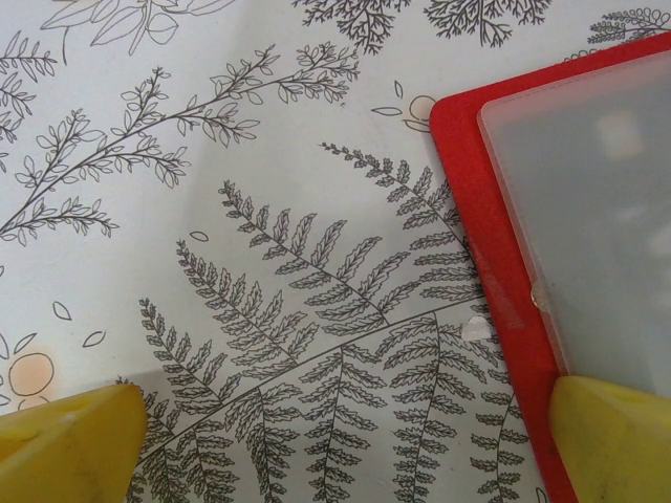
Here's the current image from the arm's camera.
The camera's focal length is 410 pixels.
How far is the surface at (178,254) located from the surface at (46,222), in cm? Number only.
4.0
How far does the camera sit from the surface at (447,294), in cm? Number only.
10.1
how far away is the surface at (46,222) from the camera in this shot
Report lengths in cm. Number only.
11.3
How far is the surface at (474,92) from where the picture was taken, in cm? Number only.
10.4
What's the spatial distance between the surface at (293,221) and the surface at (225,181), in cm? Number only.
2.2
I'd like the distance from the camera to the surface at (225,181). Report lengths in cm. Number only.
10.9
